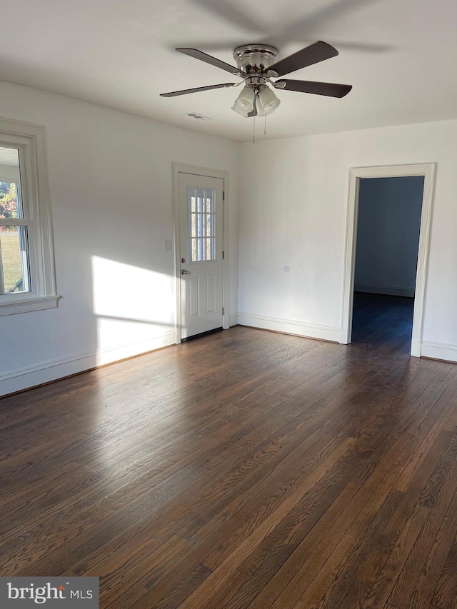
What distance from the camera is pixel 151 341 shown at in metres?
5.34

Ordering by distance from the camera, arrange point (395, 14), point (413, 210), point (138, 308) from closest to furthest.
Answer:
point (395, 14)
point (138, 308)
point (413, 210)

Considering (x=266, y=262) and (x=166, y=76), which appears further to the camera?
(x=266, y=262)

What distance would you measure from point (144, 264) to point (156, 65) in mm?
2334

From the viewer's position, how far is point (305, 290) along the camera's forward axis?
5.99m

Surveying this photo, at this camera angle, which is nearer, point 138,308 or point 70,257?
point 70,257

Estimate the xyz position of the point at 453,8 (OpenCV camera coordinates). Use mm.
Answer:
(1154, -1515, 2262)

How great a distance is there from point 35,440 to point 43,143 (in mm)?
2549

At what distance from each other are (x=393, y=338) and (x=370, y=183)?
14.6ft

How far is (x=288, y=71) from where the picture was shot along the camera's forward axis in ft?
8.64

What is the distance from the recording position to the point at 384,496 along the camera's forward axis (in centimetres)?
253

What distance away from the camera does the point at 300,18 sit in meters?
2.45

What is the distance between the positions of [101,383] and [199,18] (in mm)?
3163

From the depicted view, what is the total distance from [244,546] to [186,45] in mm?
2946

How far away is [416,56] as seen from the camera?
292 cm

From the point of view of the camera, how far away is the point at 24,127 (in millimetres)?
3770

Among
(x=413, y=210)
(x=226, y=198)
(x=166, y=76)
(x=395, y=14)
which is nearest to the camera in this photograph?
(x=395, y=14)

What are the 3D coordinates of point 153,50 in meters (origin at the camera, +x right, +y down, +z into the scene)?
(-0.50, -1.68, 2.91)

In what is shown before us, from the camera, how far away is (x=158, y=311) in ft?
17.7

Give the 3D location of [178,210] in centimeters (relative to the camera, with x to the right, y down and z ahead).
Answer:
(-62, -116, 543)

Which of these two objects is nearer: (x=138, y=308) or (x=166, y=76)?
(x=166, y=76)

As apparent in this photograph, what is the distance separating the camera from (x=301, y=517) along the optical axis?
2.36 metres

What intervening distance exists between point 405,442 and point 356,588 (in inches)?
58.1
